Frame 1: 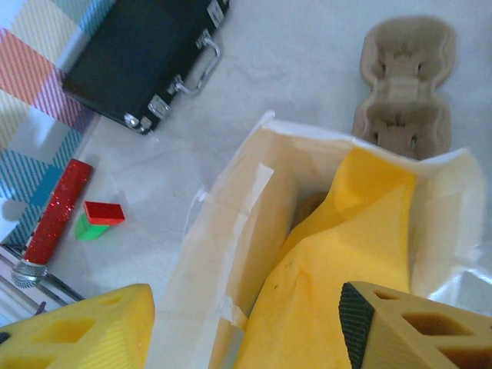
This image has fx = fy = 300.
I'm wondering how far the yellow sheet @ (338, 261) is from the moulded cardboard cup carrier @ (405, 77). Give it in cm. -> About 29.5 cm, straight-line.
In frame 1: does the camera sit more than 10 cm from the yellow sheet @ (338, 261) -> yes
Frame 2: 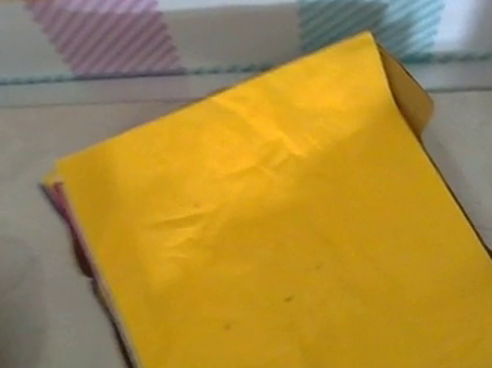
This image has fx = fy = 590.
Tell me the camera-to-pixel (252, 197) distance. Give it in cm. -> The depth is 34.4 cm.
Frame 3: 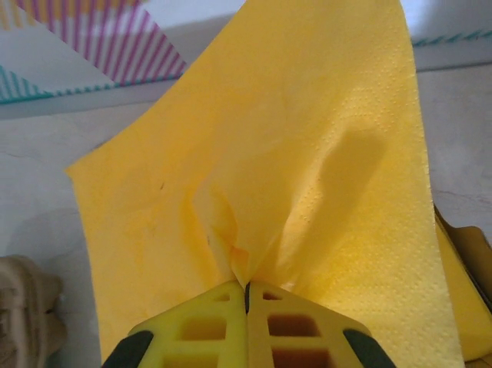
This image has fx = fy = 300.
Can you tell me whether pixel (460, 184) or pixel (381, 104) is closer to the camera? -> Pixel (381, 104), by the look of it.
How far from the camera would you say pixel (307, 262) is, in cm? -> About 11.0 cm from the camera.
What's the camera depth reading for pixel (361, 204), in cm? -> Approximately 11.7 cm.
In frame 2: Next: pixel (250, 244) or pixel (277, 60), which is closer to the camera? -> Pixel (250, 244), I think.
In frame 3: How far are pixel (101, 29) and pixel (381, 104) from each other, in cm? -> ~22.3 cm
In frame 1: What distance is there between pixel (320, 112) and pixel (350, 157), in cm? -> Roughly 24.8 cm in a straight line.
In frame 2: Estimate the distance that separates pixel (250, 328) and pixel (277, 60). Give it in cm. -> 19.8 cm
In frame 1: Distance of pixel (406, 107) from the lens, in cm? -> I'd estimate 37.3 cm.
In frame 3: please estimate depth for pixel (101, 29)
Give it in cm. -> About 23.5 cm from the camera.
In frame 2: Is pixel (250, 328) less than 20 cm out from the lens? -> no
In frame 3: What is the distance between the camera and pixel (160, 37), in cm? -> I'd estimate 24.5 cm.
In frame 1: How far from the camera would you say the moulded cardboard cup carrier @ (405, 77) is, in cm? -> About 37.7 cm from the camera.
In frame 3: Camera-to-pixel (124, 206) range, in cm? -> Around 18.8 cm.
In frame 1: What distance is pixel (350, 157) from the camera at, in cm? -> Approximately 22.6 cm.
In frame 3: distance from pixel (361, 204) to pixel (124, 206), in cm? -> Somewhere around 13.9 cm.
